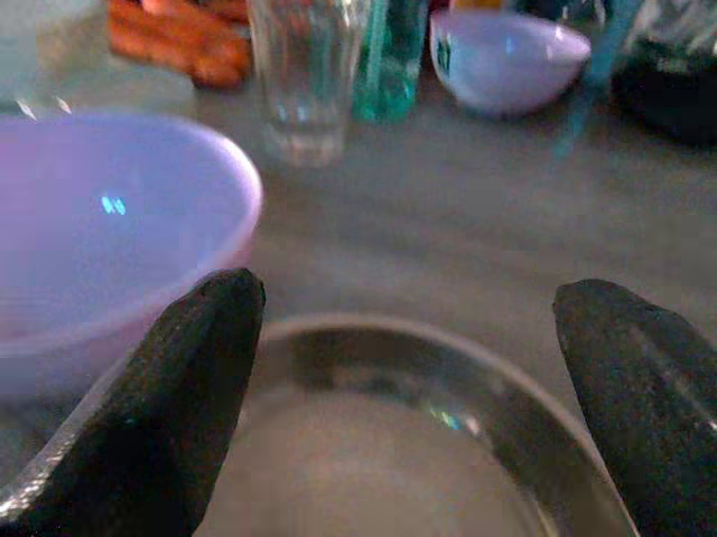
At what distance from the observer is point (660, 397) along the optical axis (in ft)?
0.212

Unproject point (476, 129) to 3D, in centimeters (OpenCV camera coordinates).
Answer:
(10.1, -11.5, 38.3)

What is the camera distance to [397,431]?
6.31 inches

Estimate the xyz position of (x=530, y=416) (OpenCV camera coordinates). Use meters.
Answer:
(0.058, 0.051, 0.150)

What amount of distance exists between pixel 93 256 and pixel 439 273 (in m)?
0.169

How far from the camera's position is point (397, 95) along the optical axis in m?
0.371

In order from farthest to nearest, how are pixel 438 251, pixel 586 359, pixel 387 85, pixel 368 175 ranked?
pixel 387 85, pixel 368 175, pixel 438 251, pixel 586 359

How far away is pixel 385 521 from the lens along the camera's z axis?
0.144 m

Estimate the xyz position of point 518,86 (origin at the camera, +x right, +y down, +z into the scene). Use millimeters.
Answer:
(132, -146, 370)

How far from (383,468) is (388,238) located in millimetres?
136

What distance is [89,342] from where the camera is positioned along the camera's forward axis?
0.400ft

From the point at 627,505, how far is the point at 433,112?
0.369 meters

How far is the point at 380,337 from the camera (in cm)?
16.8

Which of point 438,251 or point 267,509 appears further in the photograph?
point 438,251

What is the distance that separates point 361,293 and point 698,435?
0.172 m

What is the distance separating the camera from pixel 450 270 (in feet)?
0.807

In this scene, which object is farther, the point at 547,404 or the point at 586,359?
the point at 547,404

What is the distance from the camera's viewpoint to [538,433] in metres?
0.146

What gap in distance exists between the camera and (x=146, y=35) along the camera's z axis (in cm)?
38.6

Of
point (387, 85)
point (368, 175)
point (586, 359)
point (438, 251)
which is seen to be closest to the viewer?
point (586, 359)

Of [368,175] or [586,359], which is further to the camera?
[368,175]

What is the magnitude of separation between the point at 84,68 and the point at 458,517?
12.36 inches
